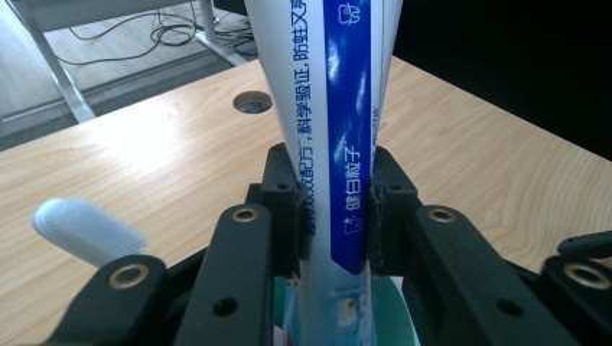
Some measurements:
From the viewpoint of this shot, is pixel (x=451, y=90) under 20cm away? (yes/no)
no

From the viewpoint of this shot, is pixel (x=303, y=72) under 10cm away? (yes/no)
yes

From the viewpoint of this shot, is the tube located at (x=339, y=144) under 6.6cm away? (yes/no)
no

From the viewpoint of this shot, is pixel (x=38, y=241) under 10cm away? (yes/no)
no

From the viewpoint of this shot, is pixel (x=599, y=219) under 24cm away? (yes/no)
no

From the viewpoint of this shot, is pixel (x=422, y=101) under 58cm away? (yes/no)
yes

